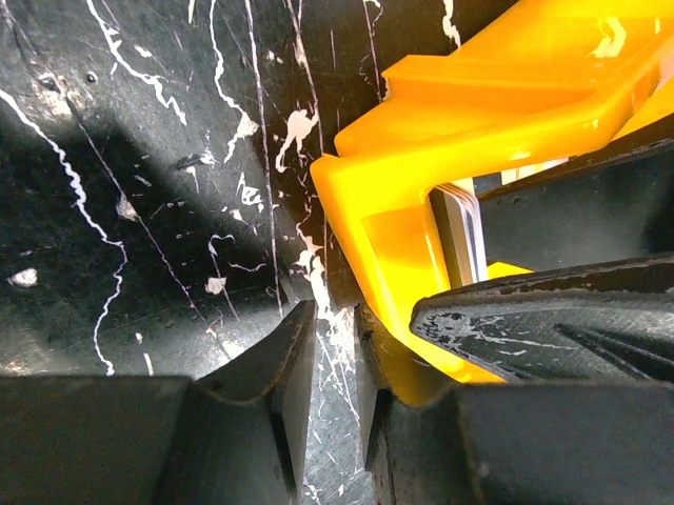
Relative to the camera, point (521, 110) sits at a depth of 99 millimeters.
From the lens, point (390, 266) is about 124 millimeters away.
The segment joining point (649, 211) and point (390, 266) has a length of 71 millimeters.
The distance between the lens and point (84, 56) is 87 millimeters.
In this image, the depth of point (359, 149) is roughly 121 millimeters.
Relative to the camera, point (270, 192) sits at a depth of 130 millimeters.
